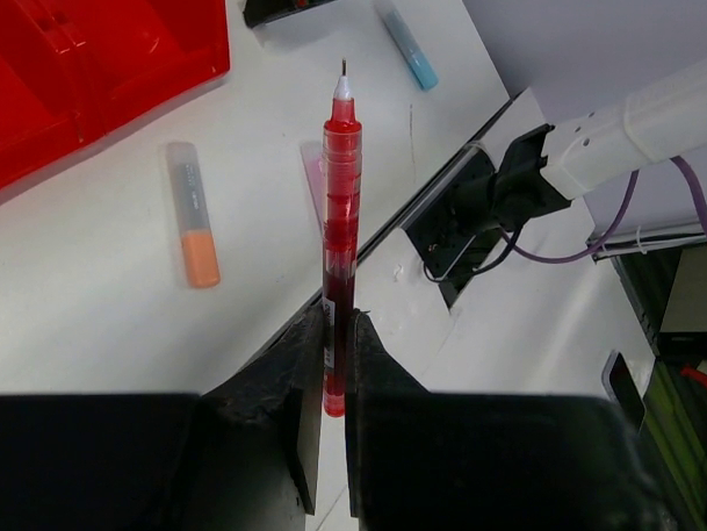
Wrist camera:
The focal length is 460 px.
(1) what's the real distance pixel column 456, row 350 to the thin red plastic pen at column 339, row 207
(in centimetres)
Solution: 46 centimetres
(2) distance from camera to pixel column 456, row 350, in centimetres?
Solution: 55 centimetres
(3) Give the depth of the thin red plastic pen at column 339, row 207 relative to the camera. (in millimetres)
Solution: 117 millimetres
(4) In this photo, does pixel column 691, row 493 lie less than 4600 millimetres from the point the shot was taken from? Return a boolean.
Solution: true
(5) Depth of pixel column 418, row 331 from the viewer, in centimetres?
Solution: 51 centimetres
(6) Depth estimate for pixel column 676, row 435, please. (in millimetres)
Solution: 3040 millimetres
